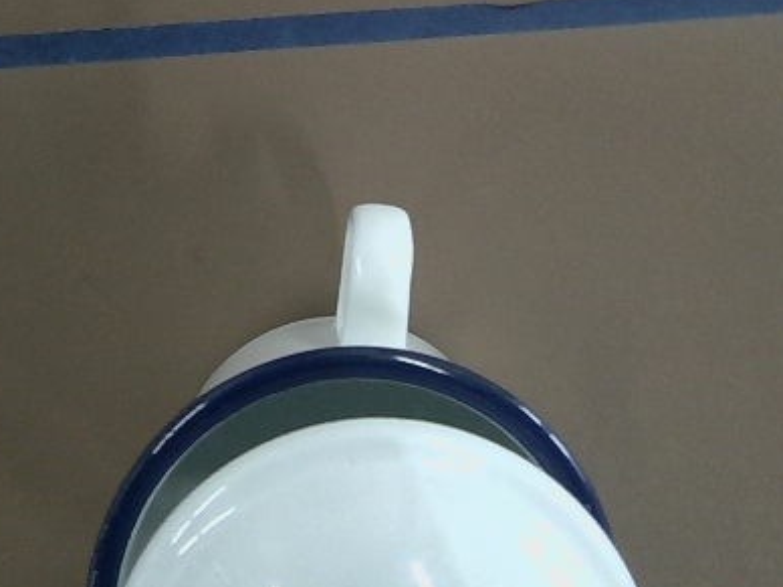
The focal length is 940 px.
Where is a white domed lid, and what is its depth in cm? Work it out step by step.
Position in the image: (362, 555)
Opposite edges: (142, 558), (618, 558)
Size in the image = 618 - 142 = 476 px
Real size ≈ 8.0 cm
Depth = focal length · real size / size in the image = 940 · 8.0 / 476 = 15.8 cm
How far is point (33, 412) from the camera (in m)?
0.283
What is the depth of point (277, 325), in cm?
28.5
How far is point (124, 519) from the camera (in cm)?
18.8
